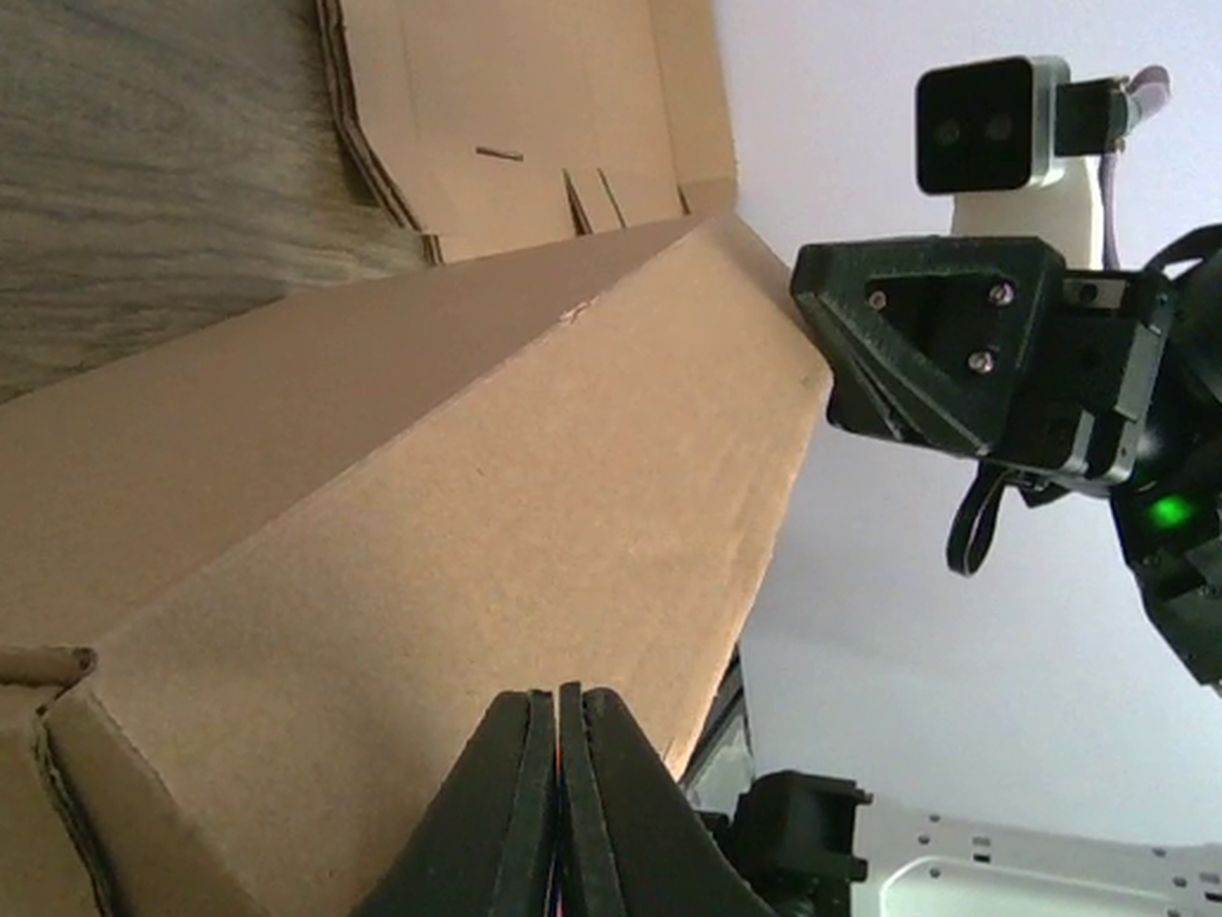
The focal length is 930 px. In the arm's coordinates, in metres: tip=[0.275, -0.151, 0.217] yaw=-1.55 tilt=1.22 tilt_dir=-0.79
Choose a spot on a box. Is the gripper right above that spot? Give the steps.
Box: pixel (150, 638)
Spot straight below the gripper: (449, 738)
Error right in the picture ≈ -0.030 m
Error up in the picture ≈ 0.010 m
Picture right, in the arm's axes = (cos(yaw), sin(yaw)) = (cos(-1.55), sin(-1.55)) = (0.021, -1.000)
Picture up, in the arm's axes = (-sin(yaw), cos(yaw)) = (1.000, 0.021)
Move = error right · picture right + error up · picture up = -0.030 · (0.021, -1.000) + 0.010 · (1.000, 0.021) = (0.009, 0.030) m
New position = tip + move = (0.275, -0.151) + (0.009, 0.030) = (0.284, -0.121) m
Distance to move = √(0.009² + 0.030²) = 0.031 m
Lined up (within 0.02 m)? 0.031 ≥ 0.02, so no
